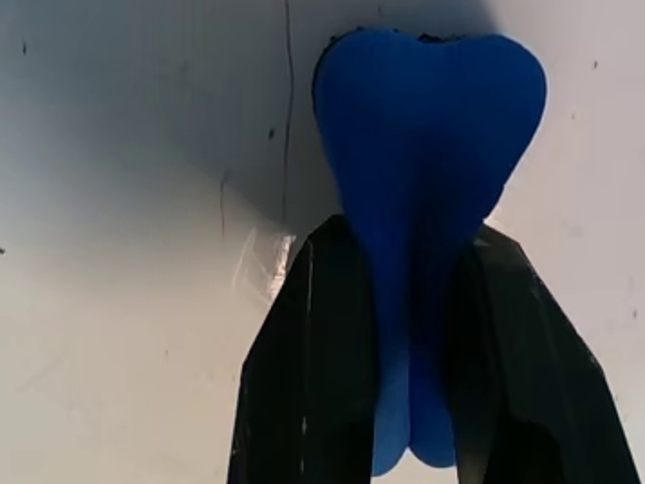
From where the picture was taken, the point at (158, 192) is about 4.9 inches away.
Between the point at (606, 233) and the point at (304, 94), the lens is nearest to the point at (304, 94).
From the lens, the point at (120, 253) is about 5.0 inches away.
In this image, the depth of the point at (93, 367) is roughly 5.5 inches.
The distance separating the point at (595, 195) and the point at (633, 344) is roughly 1.8 inches.
